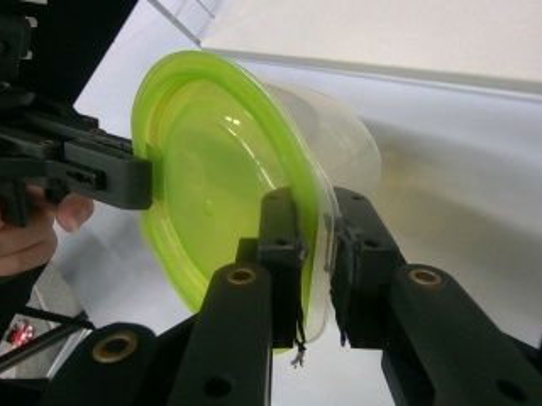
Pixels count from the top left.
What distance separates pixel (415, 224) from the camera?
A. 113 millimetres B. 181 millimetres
B

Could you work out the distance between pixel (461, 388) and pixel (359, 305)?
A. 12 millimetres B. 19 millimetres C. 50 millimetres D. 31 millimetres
D

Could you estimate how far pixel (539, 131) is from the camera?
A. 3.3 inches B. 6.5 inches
B

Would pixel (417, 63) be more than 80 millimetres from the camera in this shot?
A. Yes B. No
A

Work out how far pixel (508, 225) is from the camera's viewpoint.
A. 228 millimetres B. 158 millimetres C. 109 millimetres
B

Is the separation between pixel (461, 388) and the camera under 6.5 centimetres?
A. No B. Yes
B

